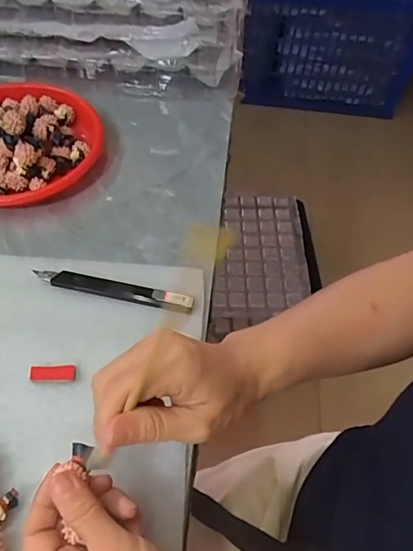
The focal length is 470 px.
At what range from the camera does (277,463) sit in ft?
1.59

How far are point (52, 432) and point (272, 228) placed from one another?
3.486 feet

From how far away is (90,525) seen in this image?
0.813 feet

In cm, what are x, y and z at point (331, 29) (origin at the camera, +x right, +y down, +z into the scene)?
(44.1, -87.1, 170.7)

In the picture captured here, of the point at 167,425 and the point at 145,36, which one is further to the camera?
the point at 145,36

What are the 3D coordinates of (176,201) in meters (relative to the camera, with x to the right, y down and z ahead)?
(-0.030, -0.075, 0.475)

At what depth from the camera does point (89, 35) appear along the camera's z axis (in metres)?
0.52

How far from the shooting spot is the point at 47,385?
352mm

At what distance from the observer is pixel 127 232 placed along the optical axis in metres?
0.45

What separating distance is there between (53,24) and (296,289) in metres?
0.86

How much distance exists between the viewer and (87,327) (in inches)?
15.08

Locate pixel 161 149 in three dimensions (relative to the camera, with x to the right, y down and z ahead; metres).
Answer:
(-0.050, -0.139, 0.520)

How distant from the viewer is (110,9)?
505mm

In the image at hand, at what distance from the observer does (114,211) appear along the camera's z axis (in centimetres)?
46.6

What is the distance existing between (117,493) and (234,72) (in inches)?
19.63

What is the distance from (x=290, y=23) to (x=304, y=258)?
934mm

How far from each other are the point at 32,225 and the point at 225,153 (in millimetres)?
217

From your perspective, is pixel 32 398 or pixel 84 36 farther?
pixel 84 36

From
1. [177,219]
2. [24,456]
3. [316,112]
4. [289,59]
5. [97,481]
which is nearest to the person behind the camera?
[97,481]

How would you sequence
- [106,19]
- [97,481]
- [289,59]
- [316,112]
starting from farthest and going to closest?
[316,112], [289,59], [106,19], [97,481]

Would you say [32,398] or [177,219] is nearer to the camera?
[32,398]

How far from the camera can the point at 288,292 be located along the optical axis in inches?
47.77

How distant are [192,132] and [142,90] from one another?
0.09m
